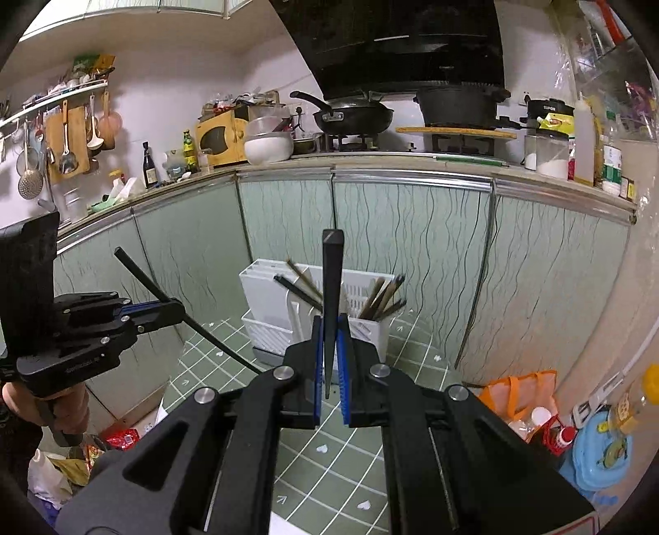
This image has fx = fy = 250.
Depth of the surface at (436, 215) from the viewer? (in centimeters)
The depth is 59.0cm.
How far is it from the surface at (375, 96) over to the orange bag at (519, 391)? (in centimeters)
It's about 103.8cm.
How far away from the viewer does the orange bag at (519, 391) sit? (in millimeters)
It's roughly 455mm from the lens.
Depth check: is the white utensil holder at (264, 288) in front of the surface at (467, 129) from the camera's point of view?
Yes.
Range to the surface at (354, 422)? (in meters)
Around 0.067m.
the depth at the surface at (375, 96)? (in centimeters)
The camera is 75.7cm from the surface at (375, 96).
